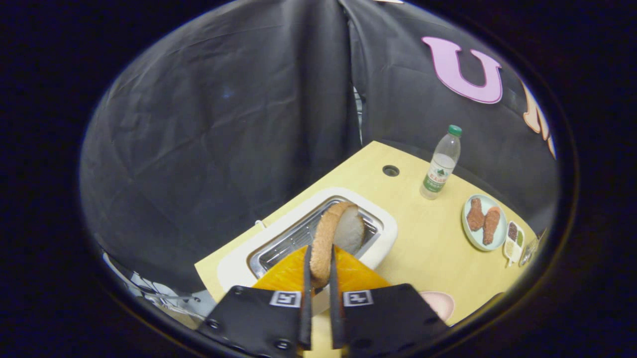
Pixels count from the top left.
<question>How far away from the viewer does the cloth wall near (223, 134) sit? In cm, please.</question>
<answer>38.0 cm.</answer>
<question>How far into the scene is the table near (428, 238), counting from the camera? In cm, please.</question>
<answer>28.0 cm.</answer>
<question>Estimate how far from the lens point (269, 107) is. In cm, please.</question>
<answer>42.0 cm.</answer>
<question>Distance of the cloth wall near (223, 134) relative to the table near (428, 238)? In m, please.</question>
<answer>0.599 m.</answer>
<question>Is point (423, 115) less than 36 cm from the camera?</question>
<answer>No.</answer>
